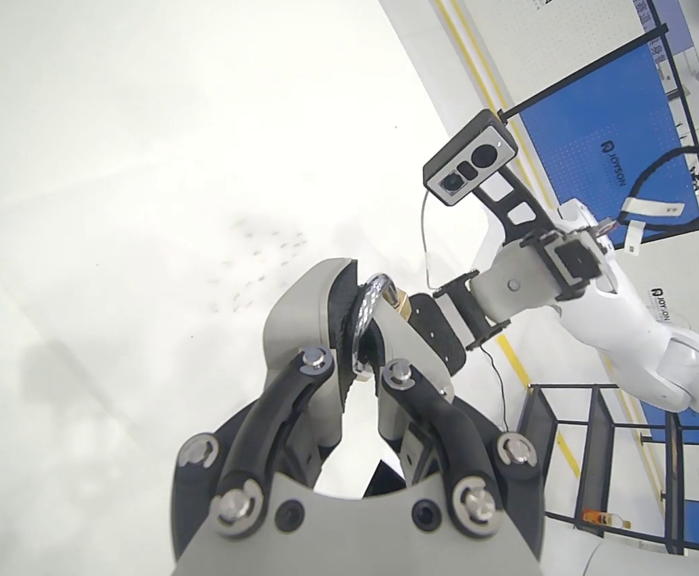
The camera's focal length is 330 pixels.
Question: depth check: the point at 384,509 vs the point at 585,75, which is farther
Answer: point at 585,75

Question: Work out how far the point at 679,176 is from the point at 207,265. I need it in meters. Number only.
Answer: 2.988

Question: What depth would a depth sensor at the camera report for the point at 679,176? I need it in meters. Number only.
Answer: 1.963

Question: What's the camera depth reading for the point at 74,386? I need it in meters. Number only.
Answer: 0.211

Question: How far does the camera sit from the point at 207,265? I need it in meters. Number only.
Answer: 0.282

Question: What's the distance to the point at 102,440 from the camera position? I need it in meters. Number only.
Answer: 0.216

